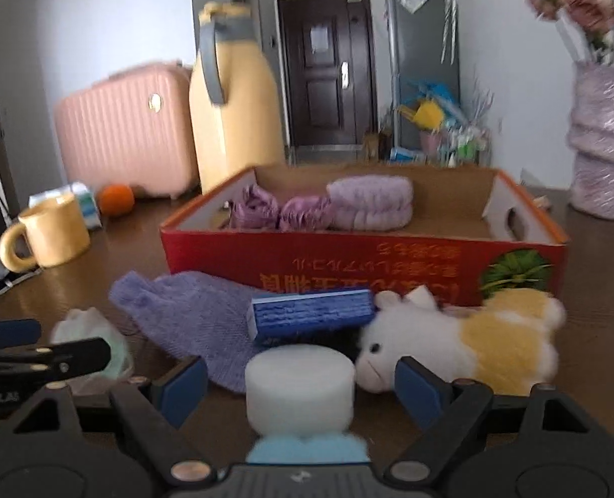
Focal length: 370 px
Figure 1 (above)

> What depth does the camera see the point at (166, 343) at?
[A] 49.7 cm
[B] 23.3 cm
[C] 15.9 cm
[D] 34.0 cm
B
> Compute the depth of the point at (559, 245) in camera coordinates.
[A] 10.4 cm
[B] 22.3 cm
B
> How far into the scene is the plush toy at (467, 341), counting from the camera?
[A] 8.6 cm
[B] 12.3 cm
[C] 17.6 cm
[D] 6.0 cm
C
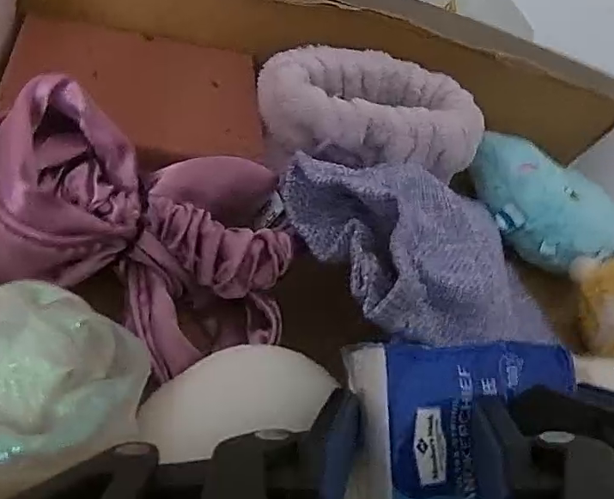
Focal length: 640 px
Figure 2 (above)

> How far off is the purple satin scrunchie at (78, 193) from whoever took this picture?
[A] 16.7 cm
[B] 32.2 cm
A
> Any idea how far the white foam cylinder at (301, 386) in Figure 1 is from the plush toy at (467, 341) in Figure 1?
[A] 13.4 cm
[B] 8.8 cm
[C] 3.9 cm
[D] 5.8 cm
B
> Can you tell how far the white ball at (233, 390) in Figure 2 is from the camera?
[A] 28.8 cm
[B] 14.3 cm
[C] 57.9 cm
B
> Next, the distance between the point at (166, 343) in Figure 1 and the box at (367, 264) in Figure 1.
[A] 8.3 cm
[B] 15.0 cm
B
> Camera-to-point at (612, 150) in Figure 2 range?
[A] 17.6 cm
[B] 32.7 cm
B
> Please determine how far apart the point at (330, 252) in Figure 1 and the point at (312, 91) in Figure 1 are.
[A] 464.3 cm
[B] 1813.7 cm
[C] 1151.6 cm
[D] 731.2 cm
A
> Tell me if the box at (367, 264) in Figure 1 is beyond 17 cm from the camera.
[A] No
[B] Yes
B
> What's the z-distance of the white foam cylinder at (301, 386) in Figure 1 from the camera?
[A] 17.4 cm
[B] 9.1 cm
A
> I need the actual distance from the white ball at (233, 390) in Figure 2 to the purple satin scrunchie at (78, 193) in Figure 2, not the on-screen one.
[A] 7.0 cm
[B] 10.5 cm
A
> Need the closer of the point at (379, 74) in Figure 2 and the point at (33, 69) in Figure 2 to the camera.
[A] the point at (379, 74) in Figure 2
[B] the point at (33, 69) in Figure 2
B
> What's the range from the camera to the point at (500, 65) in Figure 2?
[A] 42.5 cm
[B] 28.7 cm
B
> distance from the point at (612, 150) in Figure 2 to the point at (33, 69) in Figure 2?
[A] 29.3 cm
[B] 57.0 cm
A
